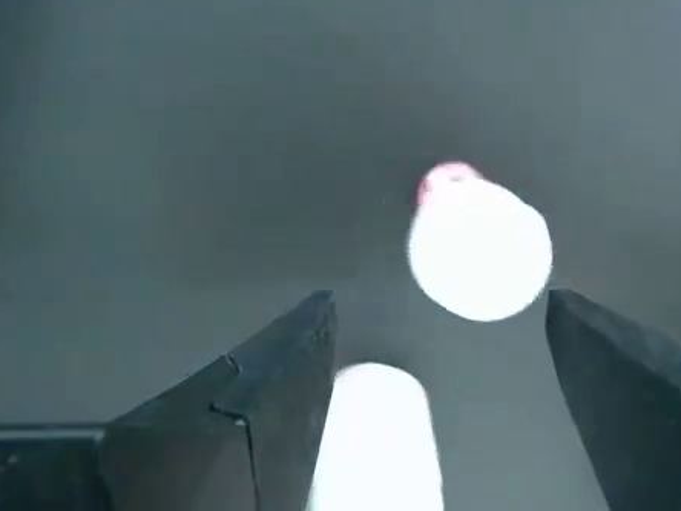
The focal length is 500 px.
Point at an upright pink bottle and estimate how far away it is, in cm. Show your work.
Position in the image: (479, 250)
Edges: (440, 304), (509, 190)
Size in the image = √((509 - 440)² + (304 - 190)²) = 133 px
Physical size ≈ 2.3 cm
Distance = focal length × physical size / size in the image = 500 × 2.3 / 133 = 8.6 cm
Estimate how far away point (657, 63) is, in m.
0.15
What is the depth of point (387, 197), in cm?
15.8
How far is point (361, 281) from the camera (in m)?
0.17
